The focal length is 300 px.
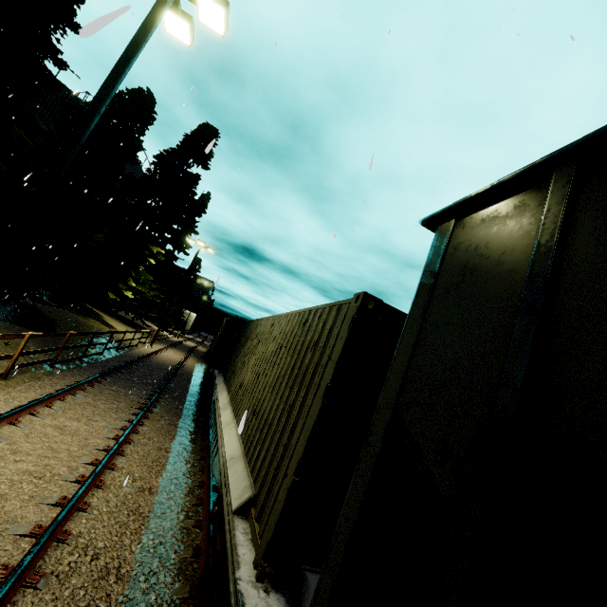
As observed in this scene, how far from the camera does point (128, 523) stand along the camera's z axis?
15.7 feet

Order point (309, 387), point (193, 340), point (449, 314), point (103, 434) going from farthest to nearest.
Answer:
point (193, 340) → point (103, 434) → point (309, 387) → point (449, 314)

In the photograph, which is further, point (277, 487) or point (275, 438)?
point (275, 438)

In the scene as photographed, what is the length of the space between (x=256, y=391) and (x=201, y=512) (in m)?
2.52

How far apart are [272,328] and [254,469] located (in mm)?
3279

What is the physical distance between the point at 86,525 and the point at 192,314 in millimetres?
71953

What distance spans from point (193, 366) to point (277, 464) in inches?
929

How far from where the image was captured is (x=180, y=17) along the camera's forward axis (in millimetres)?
7246

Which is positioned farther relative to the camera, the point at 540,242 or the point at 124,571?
the point at 124,571

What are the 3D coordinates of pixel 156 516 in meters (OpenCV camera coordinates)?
(-2.54, 3.69, 5.26)

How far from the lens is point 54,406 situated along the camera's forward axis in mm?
7492

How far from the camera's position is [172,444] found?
8.42 m

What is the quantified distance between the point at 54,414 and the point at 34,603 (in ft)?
16.9

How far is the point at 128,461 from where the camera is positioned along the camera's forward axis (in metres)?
6.42

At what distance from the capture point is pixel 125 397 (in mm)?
10367

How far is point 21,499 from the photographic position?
433cm

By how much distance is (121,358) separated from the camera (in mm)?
16422

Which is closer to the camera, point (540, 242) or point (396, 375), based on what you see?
point (540, 242)

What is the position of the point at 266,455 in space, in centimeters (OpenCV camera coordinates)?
(-46, 188, 375)

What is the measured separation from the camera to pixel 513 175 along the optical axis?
4.33ft

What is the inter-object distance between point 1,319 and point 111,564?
11.7m

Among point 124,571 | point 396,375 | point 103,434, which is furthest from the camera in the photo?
point 103,434

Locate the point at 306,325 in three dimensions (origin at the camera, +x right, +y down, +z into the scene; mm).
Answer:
(50, 337, 4594)
